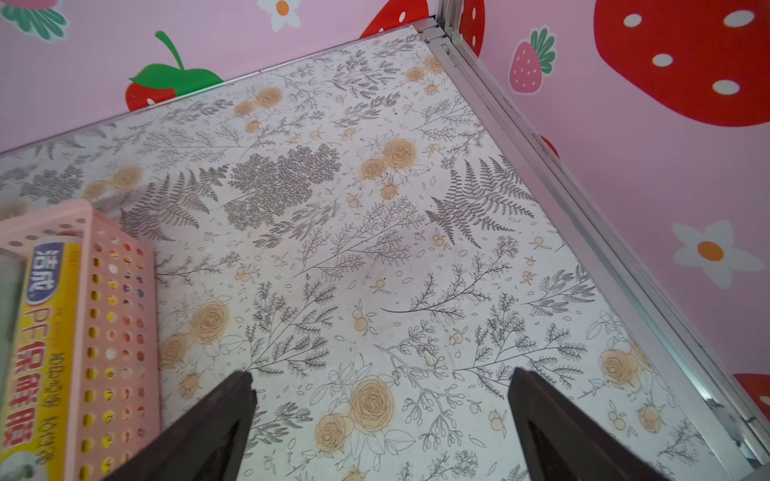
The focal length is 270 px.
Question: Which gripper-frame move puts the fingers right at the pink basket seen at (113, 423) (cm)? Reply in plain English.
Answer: 21.2 cm to the left, 13.1 cm down and 6.5 cm forward to reach the pink basket.

